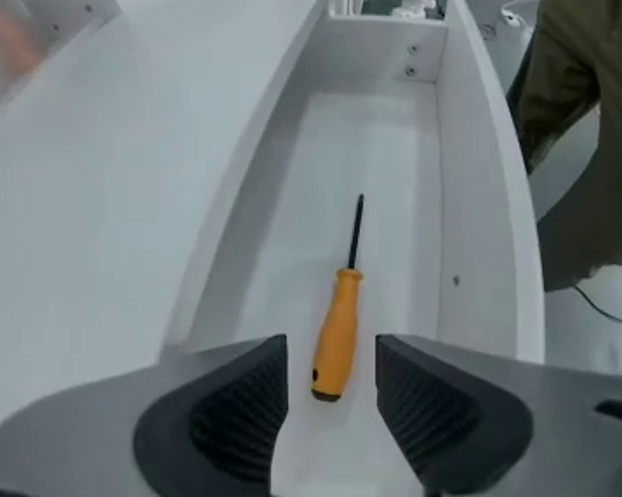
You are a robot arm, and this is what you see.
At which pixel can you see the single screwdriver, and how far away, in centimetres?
(343, 299), 19 cm
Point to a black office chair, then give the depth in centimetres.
I don't see the black office chair anywhere in the frame.
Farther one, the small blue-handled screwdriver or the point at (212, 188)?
I don't see any small blue-handled screwdriver in this image.
